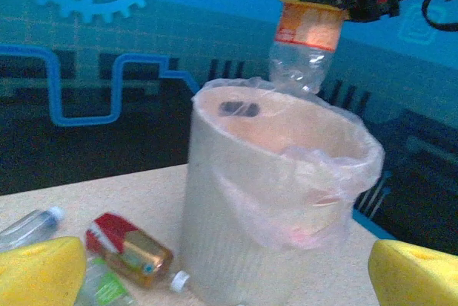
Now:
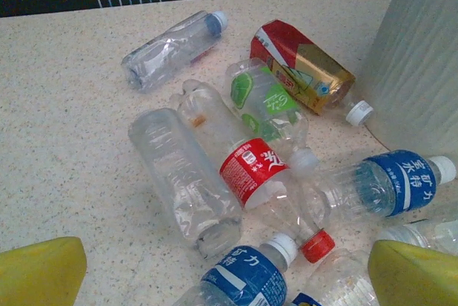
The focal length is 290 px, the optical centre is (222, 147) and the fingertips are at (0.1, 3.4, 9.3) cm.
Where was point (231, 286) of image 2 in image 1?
out of view
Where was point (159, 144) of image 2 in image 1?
out of view
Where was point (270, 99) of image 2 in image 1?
[101, 290]
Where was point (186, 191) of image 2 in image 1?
out of view
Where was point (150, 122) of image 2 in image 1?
out of view
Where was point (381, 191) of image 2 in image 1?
out of view
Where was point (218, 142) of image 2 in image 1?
out of view
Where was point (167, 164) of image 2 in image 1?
out of view
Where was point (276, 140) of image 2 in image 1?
out of view
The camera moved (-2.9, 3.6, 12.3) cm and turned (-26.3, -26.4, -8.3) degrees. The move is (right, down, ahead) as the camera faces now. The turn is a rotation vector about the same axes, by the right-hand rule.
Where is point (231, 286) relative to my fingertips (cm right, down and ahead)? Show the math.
Match in image 1: out of view, so can't triangulate
Estimated depth ≈ 22.2 cm
Right of the camera = (x - centre x) · depth / focal length = (231 - 222) · 22.2 / 290 = 0.7 cm
Down from the camera = (y - centre y) · depth / focal length = (286 - 147) · 22.2 / 290 = 10.6 cm
From the fingertips = (right, down, depth) - fingertips = (0.7, 10.6, 22.2) - (0.1, 3.4, 9.3) = (0.6, 7.2, 12.9) cm
Is that point where the fingertips would close? no
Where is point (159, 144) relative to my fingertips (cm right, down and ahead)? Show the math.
Match in image 1: out of view, so can't triangulate
Estimated depth ≈ 26.3 cm
Right of the camera = (x - centre x) · depth / focal length = (159 - 222) · 26.3 / 290 = -5.7 cm
Down from the camera = (y - centre y) · depth / focal length = (144 - 147) · 26.3 / 290 = -0.3 cm
From the fingertips = (right, down, depth) - fingertips = (-5.7, -0.3, 26.3) - (0.1, 3.4, 9.3) = (-5.8, -3.7, 17.0) cm
Is that point where the fingertips would close? no
